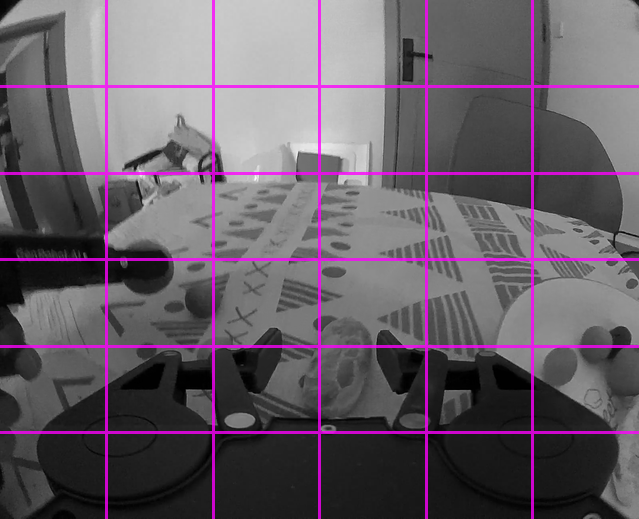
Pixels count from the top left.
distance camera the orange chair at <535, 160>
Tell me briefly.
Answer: Roughly 52.9 centimeters from the viewpoint.
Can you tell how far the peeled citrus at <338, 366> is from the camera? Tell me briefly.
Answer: 15.9 centimeters, roughly.
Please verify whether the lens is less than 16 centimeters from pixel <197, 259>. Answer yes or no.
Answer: no
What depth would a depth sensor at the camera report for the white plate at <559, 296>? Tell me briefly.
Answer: Depth: 16.7 centimeters.
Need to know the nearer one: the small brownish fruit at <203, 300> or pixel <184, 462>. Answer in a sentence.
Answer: Pixel <184, 462> is closer to the camera.
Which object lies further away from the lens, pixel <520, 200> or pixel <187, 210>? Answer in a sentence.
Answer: Pixel <520, 200> is further.
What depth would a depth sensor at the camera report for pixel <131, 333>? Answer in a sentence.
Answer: It's roughly 19.3 centimeters from the lens.
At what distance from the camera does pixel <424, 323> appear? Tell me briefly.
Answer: 19.7 centimeters.
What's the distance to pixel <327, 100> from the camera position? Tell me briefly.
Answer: About 140.4 centimeters.
